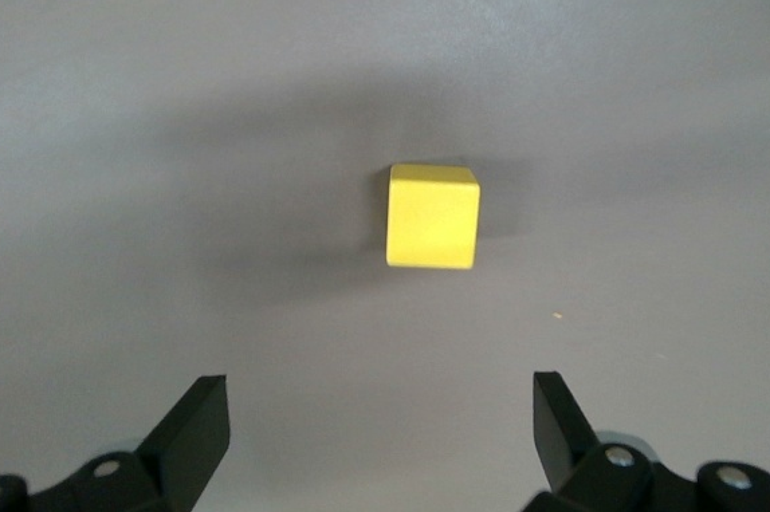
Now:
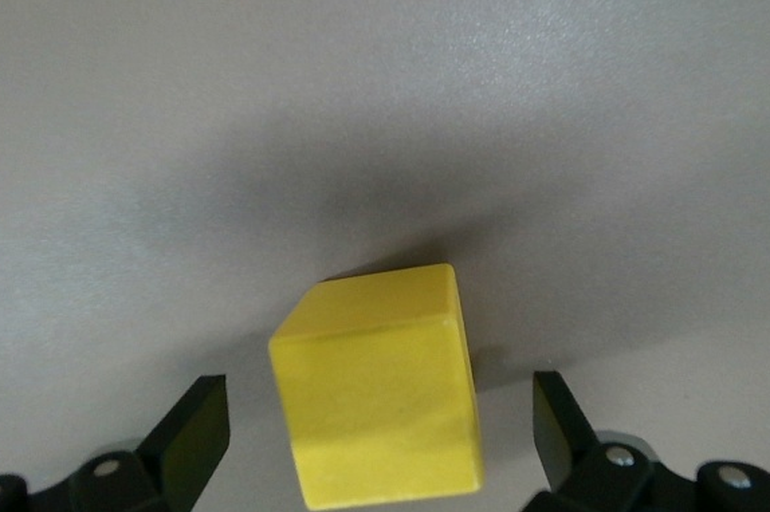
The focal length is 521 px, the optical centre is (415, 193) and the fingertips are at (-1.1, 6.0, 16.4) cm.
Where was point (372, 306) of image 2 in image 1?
[437, 175]
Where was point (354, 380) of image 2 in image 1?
[427, 205]
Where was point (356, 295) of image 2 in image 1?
[426, 169]
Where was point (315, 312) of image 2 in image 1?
[408, 172]
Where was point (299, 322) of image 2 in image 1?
[402, 173]
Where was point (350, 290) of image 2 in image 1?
[421, 167]
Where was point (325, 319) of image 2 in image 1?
[416, 173]
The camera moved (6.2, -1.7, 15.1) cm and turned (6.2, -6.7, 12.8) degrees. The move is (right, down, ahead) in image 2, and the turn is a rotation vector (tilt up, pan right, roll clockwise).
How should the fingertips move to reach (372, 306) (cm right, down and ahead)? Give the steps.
Match in image 1: (437, 175)
Lens distortion: small
Without the rotation = (437, 175) rotated by (-6.2, 6.7, -12.8) degrees = (500, 220)
Disparity in x = 500 − 372 = 128 px
Pixels from centre = 500 − 415 = 85 px
Depth = (focal length × move right − pixels from centre × move ahead) / disparity = (521 × 6.2 − 85 × 15.1) / 128 = (3230.2 − 1283.5) / 128 = 1946.7 / 128 = 15.2 cm
Right of the camera = (x − centre x) × depth / focal length = (372 − 415) × 15.2 / 521 = -1.3 cm
Down from the camera = (y − centre y) × depth / focal length = (306 − 193) × 15.2 / 521 = 3.3 cm
From the fingertips = (right, down, depth) − fingertips = (-1.3, 3.3, 15.2) − (-1.1, 6.0, 16.4) = (-0.2, -2.7, -1.2) cm
Between the fingers? no
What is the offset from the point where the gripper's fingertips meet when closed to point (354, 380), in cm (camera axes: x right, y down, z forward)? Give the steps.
Match in image 1: (427, 205)
Lens distortion: small
Without the rotation = (427, 205) rotated by (-6.2, 6.7, -12.8) degrees = (497, 252)
Disparity in x = 497 − 354 = 143 px
Pixels from centre = 497 − 415 = 82 px
Depth = (focal length × move right − pixels from centre × move ahead) / disparity = (521 × 6.2 − 82 × 15.1) / 143 = (3230.2 − 1238.2) / 143 = 1992 / 143 = 13.9 cm
Right of the camera = (x − centre x) × depth / focal length = (354 − 415) × 13.9 / 521 = -1.6 cm
Down from the camera = (y − centre y) × depth / focal length = (380 − 193) × 13.9 / 521 = 5.0 cm
From the fingertips = (right, down, depth) − fingertips = (-1.6, 5.0, 13.9) − (-1.1, 6.0, 16.4) = (-0.5, -1.0, -2.5) cm
Between the fingers? maybe
